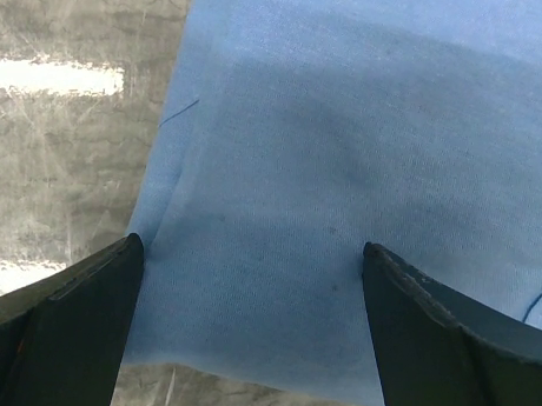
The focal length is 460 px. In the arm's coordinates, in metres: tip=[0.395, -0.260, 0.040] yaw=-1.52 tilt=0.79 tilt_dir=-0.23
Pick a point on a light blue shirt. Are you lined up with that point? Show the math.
Light blue shirt: pixel (418, 84)
Spot straight below the gripper: (242, 241)
Error right in the image ~ 0.060 m
Error up in the image ~ 0.055 m
Image right, in the arm's axes = (cos(yaw), sin(yaw)) = (cos(-1.52), sin(-1.52)) = (0.051, -0.999)
Image up, in the arm's axes = (-sin(yaw), cos(yaw)) = (0.999, 0.051)
Move = error right * image right + error up * image up = 0.060 * (0.051, -0.999) + 0.055 * (0.999, 0.051) = (0.058, -0.057) m
Goal = tip + move = (0.395, -0.260) + (0.058, -0.057) = (0.453, -0.317) m
Length of the move = sqrt(0.058**2 + (-0.057)**2) = 0.081 m
Lined up (within 0.02 m)? 0.081 >= 0.02, so no
